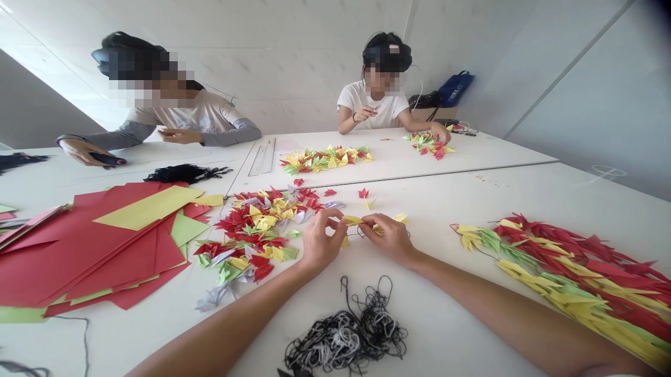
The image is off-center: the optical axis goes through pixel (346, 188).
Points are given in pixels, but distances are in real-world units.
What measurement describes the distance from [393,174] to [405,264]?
14.52 inches

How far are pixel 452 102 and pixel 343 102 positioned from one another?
1446 millimetres

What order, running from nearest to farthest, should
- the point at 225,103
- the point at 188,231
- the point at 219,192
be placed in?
the point at 188,231 < the point at 219,192 < the point at 225,103

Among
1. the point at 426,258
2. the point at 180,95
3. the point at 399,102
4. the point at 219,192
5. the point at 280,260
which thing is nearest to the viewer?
the point at 426,258

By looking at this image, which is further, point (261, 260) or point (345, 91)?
point (345, 91)

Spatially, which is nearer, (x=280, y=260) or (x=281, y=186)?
(x=280, y=260)

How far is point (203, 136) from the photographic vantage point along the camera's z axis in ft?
2.19

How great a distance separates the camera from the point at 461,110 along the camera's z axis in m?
1.71

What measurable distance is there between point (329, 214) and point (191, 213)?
40.5cm

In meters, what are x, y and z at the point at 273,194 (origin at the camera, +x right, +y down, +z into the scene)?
(-0.207, 0.022, 0.472)

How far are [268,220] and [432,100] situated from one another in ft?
6.98

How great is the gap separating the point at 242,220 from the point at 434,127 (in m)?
0.89

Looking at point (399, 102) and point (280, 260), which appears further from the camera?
point (399, 102)

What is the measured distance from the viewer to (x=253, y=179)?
54.3 centimetres

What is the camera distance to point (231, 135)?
0.75 meters

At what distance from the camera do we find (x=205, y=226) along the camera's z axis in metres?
0.40

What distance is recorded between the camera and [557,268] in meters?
0.30

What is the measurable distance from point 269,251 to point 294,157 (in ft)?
1.49

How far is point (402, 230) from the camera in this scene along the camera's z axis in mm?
292

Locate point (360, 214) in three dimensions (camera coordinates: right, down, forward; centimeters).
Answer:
(3.5, 8.7, 41.9)

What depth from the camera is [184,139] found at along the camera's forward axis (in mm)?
637

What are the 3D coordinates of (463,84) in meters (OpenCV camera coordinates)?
(1.054, -1.248, 1.490)

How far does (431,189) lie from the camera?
1.702ft
